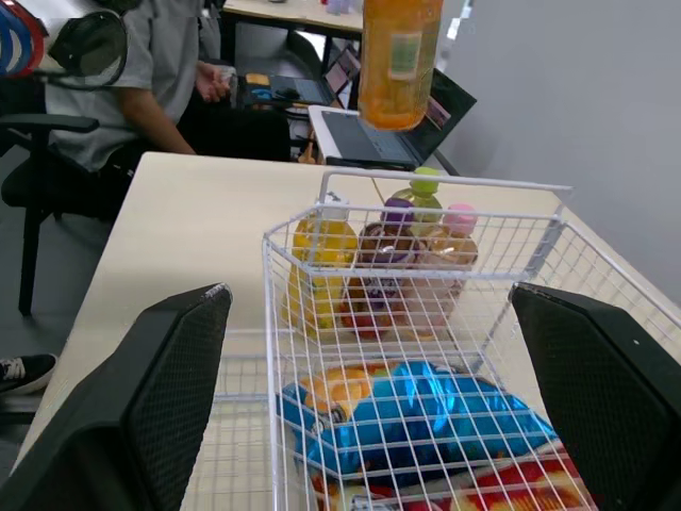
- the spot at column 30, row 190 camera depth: 1.015 m
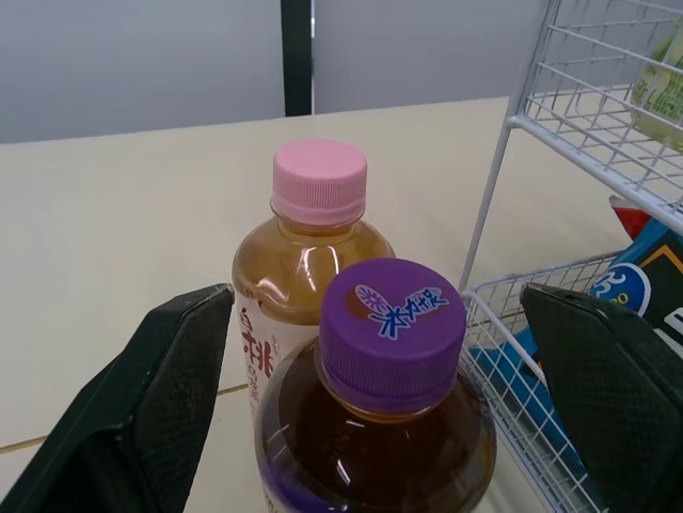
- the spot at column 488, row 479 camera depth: 0.094 m
